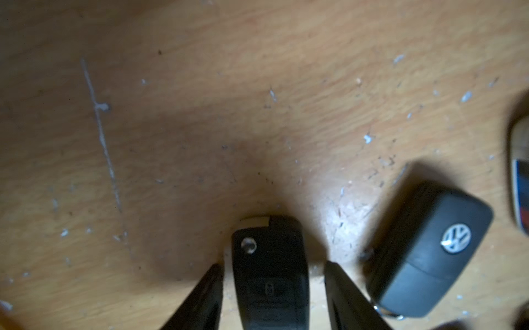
**What's the fingertip-to-target distance if the target is the black flip car key @ <270, 274> (centimeters)? Digits only.**
2.4

